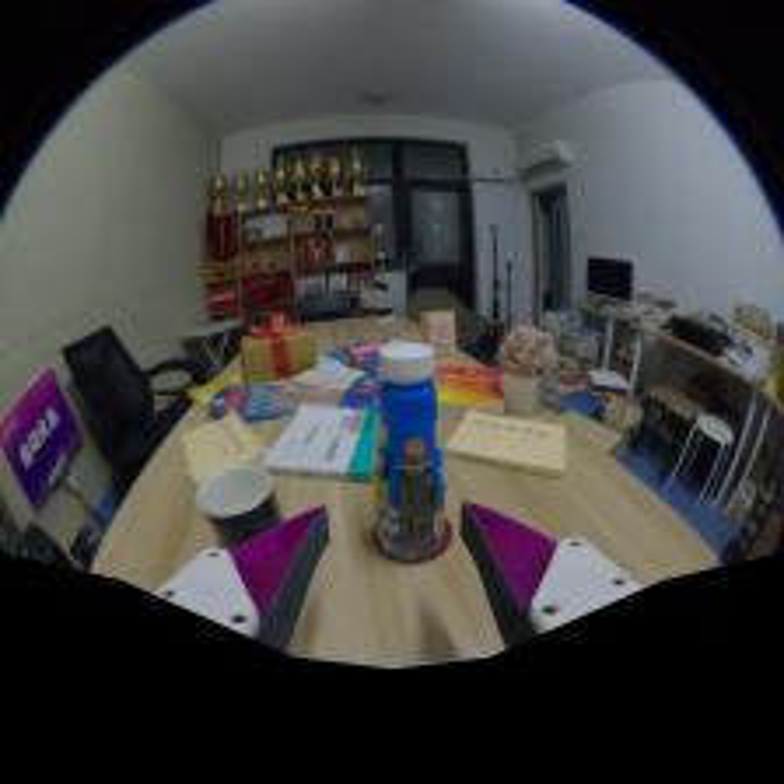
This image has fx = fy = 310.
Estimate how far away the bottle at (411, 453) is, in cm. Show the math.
True size ~ 4.7 cm
Edges: (379, 453), (439, 453)
Apparent size = 439 - 379 = 60 px
Depth = focal length * true size / apparent size = 310 * 4.7 / 60 = 24.3 cm
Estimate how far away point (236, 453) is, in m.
0.441
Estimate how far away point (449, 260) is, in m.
3.289
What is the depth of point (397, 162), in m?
2.760
